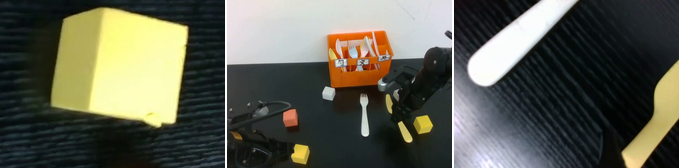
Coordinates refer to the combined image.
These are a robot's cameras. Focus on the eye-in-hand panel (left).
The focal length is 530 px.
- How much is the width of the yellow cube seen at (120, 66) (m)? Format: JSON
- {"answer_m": 0.051}
